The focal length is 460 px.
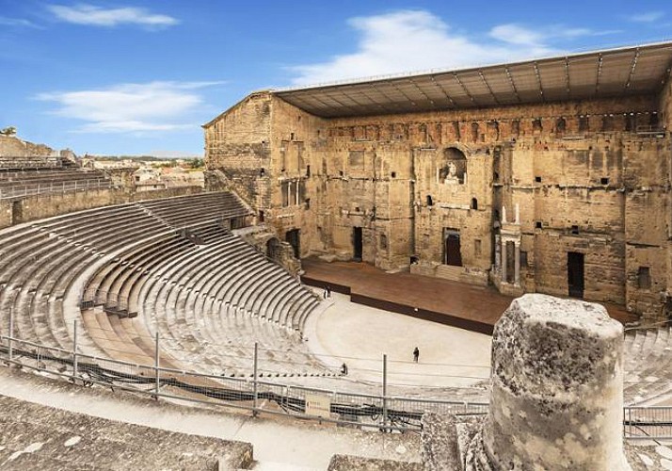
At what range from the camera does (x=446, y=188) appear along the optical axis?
92.3 ft

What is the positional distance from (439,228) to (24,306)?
74.0ft

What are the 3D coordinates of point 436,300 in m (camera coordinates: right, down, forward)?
(5.06, 3.30, 22.98)

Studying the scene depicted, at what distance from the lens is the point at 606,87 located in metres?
21.6

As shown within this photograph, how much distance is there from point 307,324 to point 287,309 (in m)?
1.16

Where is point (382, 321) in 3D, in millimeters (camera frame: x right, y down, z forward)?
(2158, 3989, 21094)

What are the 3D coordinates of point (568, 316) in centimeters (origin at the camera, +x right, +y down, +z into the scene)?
(133, 47, 262)

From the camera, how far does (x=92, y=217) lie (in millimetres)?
19406

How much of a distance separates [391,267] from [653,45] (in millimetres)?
17616

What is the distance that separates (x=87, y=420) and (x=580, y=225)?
965 inches

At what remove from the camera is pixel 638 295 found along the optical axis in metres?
21.5

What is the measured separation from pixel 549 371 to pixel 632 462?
5.13 feet

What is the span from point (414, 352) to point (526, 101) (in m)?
15.9

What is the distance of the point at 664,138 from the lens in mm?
19828

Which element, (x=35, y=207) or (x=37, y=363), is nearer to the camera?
(x=37, y=363)

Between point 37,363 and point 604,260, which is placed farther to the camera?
point 604,260

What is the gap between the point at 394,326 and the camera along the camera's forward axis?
20.5 metres

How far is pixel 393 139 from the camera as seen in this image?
2972cm

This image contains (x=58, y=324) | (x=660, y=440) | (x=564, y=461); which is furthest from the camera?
(x=58, y=324)

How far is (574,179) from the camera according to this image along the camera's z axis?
77.3 ft

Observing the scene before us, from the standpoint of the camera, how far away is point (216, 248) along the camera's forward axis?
74.1ft

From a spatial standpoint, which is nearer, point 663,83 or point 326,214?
point 663,83

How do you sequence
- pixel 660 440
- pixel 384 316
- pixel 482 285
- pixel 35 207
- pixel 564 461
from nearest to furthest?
pixel 564 461, pixel 660 440, pixel 35 207, pixel 384 316, pixel 482 285
